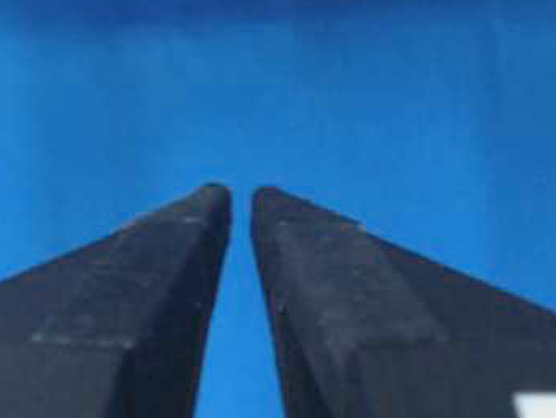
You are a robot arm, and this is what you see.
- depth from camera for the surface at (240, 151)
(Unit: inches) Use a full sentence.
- Relative to the camera, the surface at (240, 151) sits at a depth of 11in.
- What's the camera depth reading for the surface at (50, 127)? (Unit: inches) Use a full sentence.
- From the lens, the surface at (50, 127) is about 11in away.
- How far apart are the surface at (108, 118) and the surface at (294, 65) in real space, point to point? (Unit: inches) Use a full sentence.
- As the crow flies, the surface at (108, 118) to the surface at (294, 65) is 2in.
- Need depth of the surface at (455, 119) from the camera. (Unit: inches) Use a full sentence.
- Looking through the camera, the surface at (455, 119) is about 11in away.
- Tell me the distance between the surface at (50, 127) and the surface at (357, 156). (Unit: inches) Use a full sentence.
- As the crow flies, the surface at (50, 127) to the surface at (357, 156) is 3in.
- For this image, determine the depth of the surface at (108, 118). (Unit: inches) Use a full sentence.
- The distance between the lens and the surface at (108, 118) is 11in.
